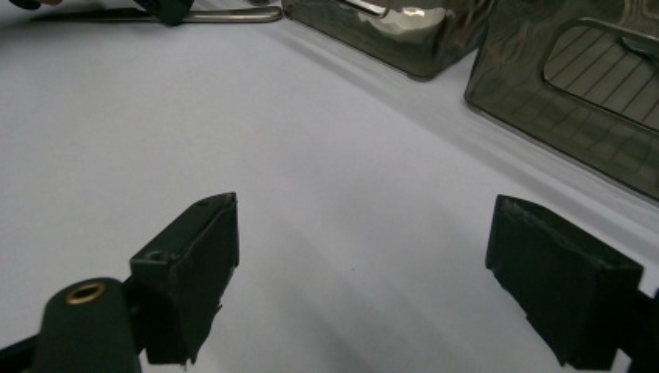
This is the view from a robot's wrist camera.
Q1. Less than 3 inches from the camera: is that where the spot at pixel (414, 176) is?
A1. No

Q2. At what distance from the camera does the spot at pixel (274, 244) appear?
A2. 5.8 inches

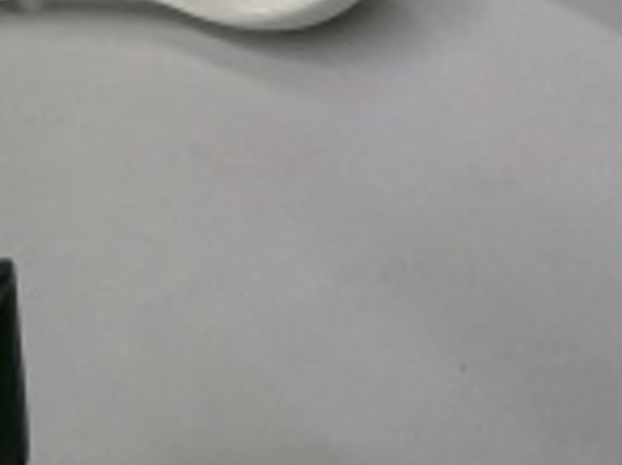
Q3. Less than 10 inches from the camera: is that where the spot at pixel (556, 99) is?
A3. Yes

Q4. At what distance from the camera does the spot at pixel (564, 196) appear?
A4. 7.0 inches

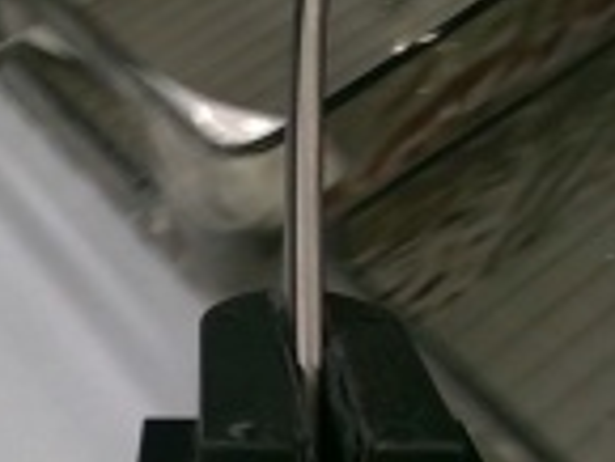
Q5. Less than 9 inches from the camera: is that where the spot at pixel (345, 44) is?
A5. No

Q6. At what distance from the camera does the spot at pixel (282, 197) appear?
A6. 8.2 inches

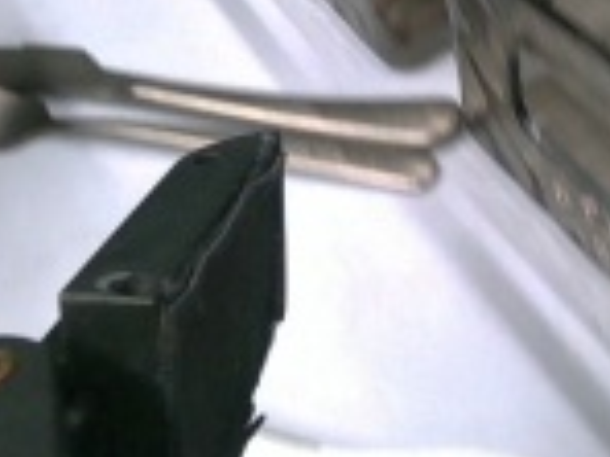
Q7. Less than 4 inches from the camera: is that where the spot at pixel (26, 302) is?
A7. No

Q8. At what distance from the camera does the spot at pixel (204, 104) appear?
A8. 11.4 inches

